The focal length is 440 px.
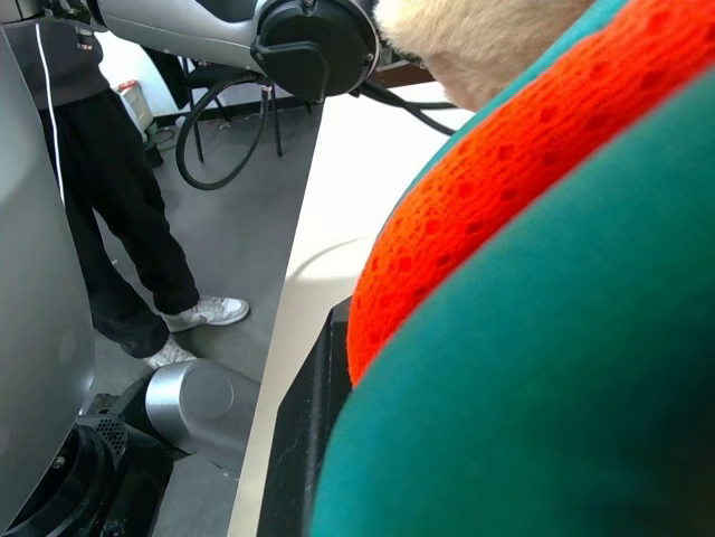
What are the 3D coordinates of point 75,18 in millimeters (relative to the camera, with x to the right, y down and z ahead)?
(-169, -153, 268)

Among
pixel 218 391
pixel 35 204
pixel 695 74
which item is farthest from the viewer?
pixel 218 391

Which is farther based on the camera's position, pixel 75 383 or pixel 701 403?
pixel 75 383

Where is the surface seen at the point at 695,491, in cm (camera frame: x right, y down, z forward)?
(5.4, 3.5, 6.8)

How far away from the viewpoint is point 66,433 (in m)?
0.239

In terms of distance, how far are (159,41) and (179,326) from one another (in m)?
1.131

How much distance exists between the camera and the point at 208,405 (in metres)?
0.397

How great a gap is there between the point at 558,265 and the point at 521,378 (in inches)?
0.56

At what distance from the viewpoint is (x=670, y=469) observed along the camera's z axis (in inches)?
2.57

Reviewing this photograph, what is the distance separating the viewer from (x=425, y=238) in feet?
0.188

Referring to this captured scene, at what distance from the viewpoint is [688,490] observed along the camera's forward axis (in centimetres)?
6.8

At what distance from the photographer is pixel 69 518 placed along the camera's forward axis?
0.836ft

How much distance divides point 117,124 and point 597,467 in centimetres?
107.4

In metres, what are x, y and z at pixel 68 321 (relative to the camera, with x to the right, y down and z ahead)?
(-0.148, 0.028, 0.228)

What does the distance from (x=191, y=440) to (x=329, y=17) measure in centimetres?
34.5

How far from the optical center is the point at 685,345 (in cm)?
5.5

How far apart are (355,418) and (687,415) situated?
0.155ft

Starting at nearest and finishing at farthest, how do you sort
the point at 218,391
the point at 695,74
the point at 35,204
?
the point at 695,74 → the point at 35,204 → the point at 218,391

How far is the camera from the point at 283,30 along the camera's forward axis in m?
0.237

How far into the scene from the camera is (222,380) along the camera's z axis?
1.392ft

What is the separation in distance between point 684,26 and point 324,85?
0.752 feet

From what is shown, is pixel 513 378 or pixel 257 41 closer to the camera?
pixel 513 378
